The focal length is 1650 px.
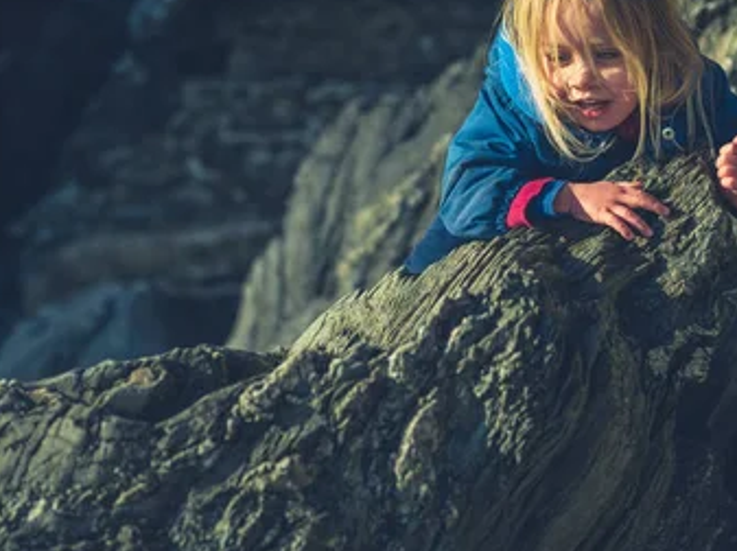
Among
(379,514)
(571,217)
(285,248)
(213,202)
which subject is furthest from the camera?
(213,202)

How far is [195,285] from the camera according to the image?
320 inches

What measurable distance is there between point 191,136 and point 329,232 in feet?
5.78

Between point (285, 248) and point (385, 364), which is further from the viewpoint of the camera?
point (285, 248)

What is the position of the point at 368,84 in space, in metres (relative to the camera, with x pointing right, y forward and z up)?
(0.00, 8.28, 0.96)

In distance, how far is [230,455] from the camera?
140 inches

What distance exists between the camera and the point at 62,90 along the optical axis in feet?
27.4

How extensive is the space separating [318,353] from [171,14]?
15.9 feet

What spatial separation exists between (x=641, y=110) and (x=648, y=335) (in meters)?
0.56

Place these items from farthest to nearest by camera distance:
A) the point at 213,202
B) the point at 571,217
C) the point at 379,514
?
the point at 213,202 → the point at 571,217 → the point at 379,514

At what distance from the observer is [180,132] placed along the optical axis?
8.29 m

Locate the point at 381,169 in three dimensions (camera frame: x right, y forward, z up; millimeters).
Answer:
(54, 6776, 436)

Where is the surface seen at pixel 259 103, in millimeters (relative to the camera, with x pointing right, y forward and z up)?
(-550, 8290, 864)

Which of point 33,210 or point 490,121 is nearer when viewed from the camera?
point 490,121

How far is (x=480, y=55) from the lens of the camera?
6.71 m

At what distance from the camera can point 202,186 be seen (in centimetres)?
825

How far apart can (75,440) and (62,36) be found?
4.99 m

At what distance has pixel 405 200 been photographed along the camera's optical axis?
20.1 feet

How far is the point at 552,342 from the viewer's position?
3.66m

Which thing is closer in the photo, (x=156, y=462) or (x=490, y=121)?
(x=156, y=462)

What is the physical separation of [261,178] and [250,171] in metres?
0.07

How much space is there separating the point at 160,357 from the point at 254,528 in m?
0.54

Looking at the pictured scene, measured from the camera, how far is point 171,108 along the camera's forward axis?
8335mm
